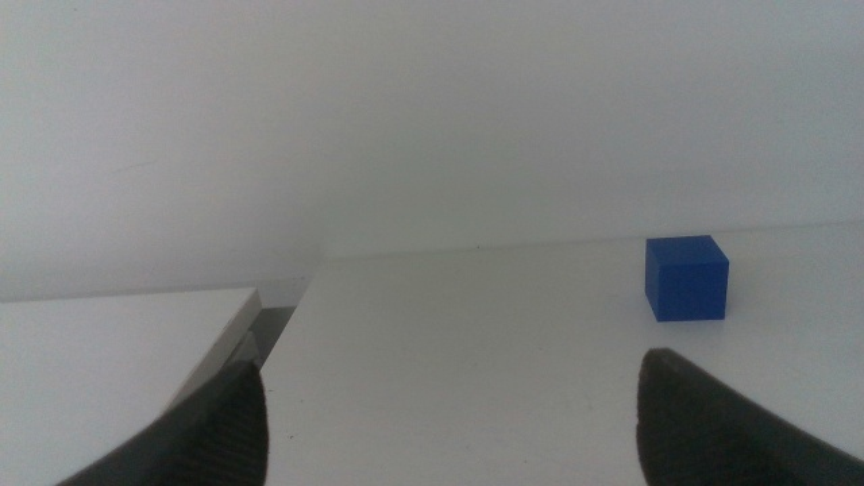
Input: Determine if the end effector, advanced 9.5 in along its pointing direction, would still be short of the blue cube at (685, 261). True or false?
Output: True.
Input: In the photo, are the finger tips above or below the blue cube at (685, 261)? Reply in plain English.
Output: The finger tips appear below the blue cube at (685, 261) in the photo.
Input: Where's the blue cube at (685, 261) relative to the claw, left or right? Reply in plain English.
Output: To bring the tool in line with the blue cube at (685, 261), nudge it right.
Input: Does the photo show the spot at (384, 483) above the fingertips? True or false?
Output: False.
